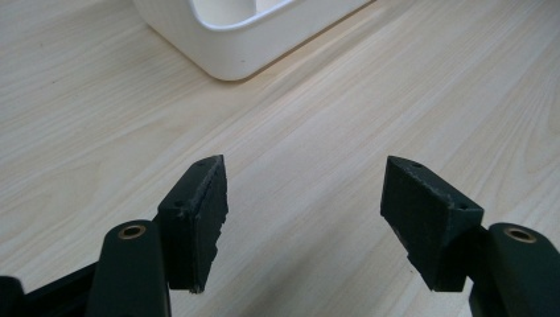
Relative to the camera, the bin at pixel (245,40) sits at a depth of 17.7 cm.
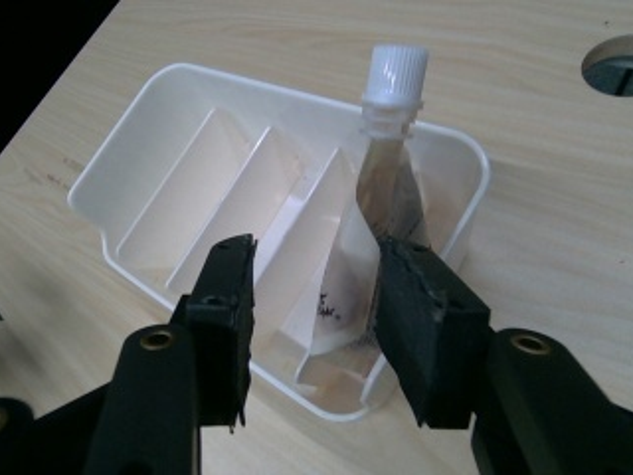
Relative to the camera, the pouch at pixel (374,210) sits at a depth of 13.2 cm.
